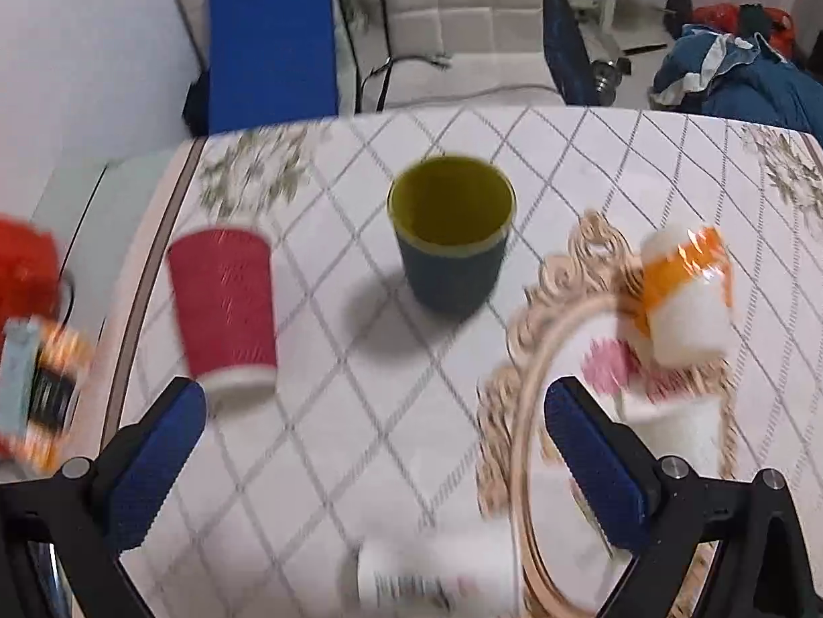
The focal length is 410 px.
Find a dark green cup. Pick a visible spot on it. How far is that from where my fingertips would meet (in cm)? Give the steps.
Where the fingertips would meet: at (372, 366), depth ≈ 13.1 cm
Dark green cup: at (451, 207), depth ≈ 25.3 cm
Forward = object depth - fingertip depth = 25.3 - 13.1 = 12.2 cm
Right of the fingertips ≈ 4.9 cm
Down from the fingertips ≈ -6.7 cm
Distance = √(forward² + right² + down²) = √(12.2² + 4.9² + (-6.7)²) = 14.8 cm
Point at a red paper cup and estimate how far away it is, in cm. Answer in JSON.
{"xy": [220, 267], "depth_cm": 26.8}
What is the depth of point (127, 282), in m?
0.369
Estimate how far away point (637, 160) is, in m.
0.338
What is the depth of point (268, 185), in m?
0.397
